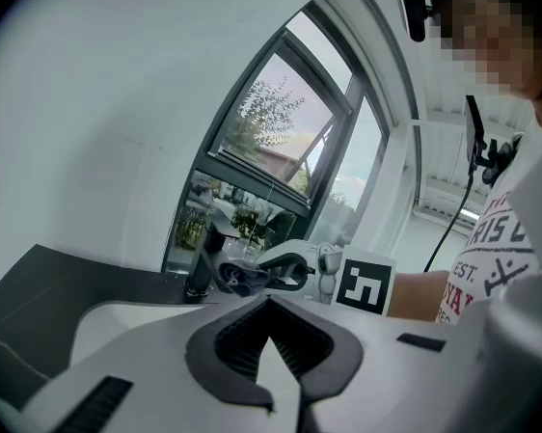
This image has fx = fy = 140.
Please tell me the depth of the cloth at (239, 280) as seen from the camera. Tell me briefly.
Answer: The camera is 17.7 cm from the cloth at (239, 280).
Find the distance between the surface at (373, 258) and the camera. Tell me briefly.
Answer: Roughly 13.4 cm.
In the actual world, the cloth at (239, 280) is how far from the surface at (392, 155)? Tell me briefly.
Answer: Roughly 207.1 cm in a straight line.
Tell me the distance between the camera and the surface at (347, 173). Tell me briefly.
Answer: It's roughly 130.6 cm from the lens.
camera to the surface at (213, 171) distance pls
Tell me briefly.
Answer: Approximately 56.9 cm.
camera-to-surface at (302, 197) minus camera-to-surface at (226, 178)? Tell me briefly.
Answer: The surface at (302, 197) is farther by 30.1 cm.
